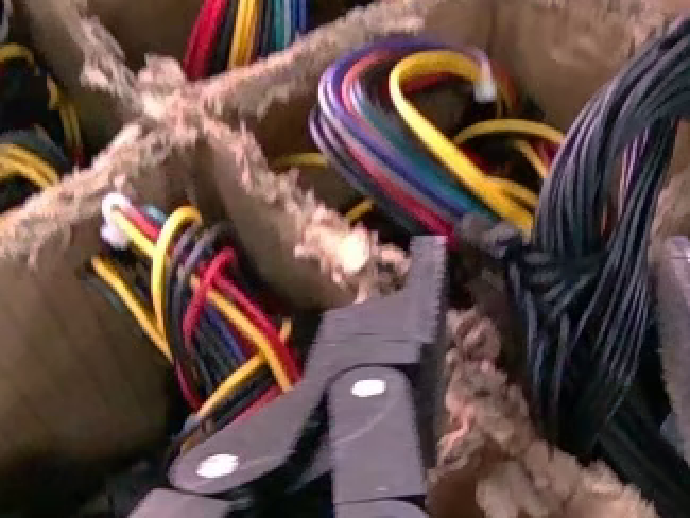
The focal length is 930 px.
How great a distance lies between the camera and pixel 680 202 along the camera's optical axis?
203mm

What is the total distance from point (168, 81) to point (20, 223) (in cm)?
4.5

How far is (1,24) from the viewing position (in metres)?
0.222

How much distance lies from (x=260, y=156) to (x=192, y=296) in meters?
0.033

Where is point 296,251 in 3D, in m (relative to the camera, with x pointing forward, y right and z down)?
(0.187, -0.009, -0.001)

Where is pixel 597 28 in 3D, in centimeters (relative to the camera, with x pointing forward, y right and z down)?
(21.8, 6.1, -5.6)

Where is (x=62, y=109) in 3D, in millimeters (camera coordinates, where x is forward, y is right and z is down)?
(230, -65, -35)

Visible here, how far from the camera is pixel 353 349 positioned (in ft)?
0.407

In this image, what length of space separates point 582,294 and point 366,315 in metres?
0.059

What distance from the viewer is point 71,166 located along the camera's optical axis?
22.2cm

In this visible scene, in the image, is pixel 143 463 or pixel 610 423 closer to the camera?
pixel 610 423

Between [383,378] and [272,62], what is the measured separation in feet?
0.352

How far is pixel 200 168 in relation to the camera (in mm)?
197

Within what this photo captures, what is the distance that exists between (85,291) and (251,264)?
3.3 cm

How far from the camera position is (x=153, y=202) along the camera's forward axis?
0.195 meters

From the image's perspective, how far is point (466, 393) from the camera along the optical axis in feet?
0.565

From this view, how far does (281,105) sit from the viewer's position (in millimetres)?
204

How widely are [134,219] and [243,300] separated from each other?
2.7 centimetres

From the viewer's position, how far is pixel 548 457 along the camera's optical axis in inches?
6.60
